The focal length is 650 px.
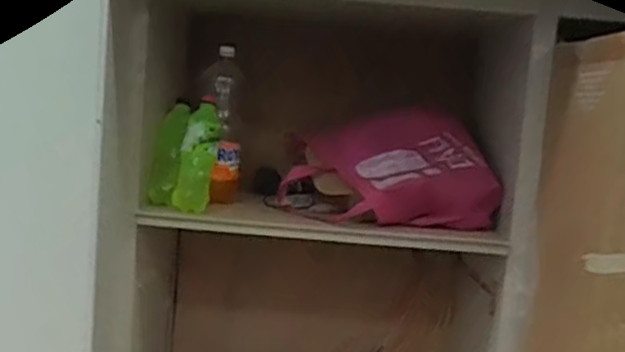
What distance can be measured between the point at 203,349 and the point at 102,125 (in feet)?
2.642

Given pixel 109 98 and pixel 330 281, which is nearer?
pixel 109 98

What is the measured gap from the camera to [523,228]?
3.656ft

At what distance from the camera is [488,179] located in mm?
1224

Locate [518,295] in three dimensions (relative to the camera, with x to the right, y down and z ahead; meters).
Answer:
(0.365, 0.213, 1.160)

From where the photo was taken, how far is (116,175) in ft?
3.511

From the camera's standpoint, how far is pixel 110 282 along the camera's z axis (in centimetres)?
109.9

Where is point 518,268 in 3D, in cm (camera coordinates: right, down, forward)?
(36.4, 16.3, 115.5)

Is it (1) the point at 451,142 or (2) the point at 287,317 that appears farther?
(2) the point at 287,317

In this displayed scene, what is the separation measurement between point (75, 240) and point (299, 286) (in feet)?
2.064

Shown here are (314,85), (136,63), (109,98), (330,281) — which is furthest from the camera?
(314,85)

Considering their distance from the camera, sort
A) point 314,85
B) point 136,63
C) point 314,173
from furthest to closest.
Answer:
1. point 314,85
2. point 314,173
3. point 136,63

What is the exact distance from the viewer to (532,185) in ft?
3.539

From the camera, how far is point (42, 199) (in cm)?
98.6

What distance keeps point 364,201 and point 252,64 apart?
799 mm

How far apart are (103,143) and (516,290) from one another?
2.447 feet

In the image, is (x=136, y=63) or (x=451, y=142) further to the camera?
(x=451, y=142)

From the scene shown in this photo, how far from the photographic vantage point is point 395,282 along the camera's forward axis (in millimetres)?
1400

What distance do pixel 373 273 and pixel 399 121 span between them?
0.333 meters

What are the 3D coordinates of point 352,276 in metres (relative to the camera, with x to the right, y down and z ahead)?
(0.087, 0.221, 1.440)

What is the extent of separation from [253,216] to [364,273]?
0.950 ft

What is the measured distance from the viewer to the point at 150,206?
1195 mm

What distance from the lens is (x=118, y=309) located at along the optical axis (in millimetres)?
1154
